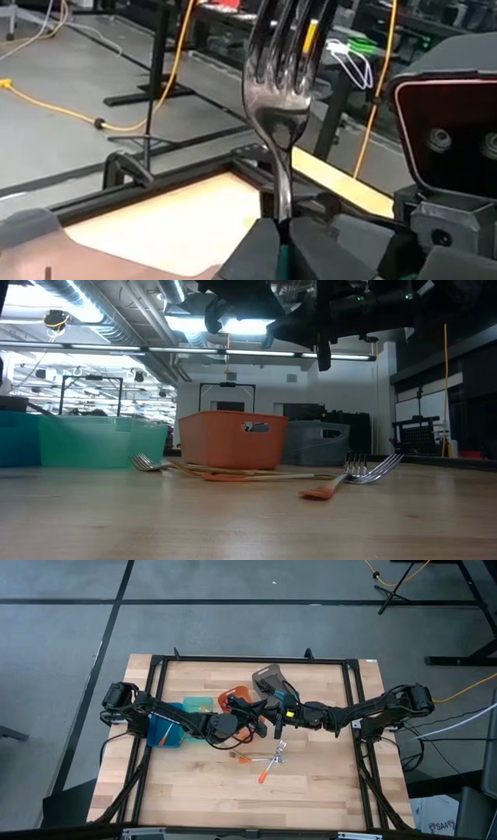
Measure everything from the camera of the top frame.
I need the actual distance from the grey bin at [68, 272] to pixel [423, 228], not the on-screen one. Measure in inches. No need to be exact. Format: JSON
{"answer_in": 13}
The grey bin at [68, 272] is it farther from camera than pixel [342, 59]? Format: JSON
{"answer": false}
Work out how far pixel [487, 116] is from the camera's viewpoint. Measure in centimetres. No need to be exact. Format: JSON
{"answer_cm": 13}
